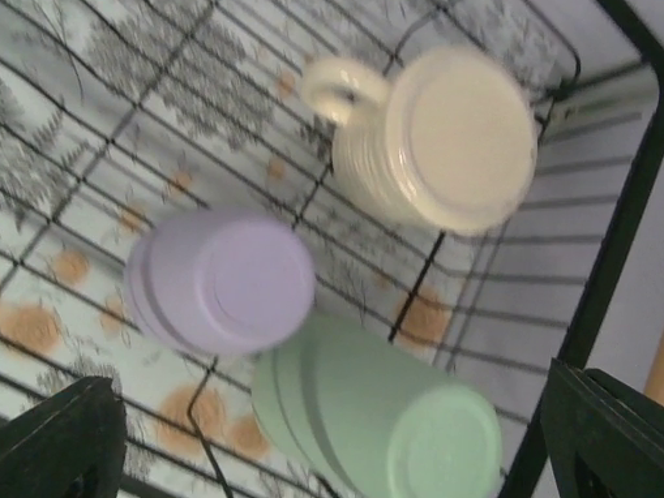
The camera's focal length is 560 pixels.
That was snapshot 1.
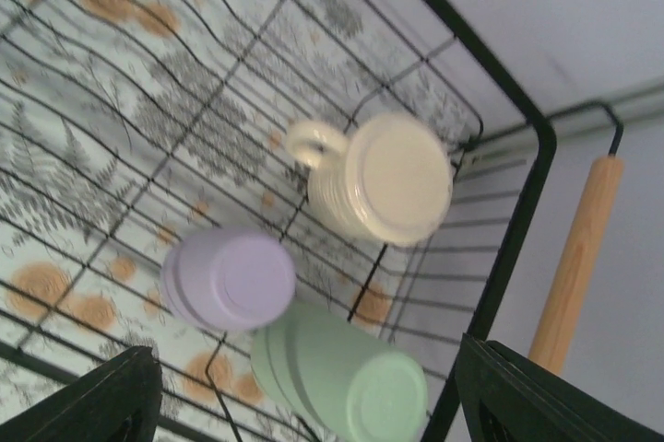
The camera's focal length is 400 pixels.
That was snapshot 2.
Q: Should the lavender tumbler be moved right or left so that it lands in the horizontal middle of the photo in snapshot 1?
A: right
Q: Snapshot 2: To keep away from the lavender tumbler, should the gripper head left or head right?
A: right
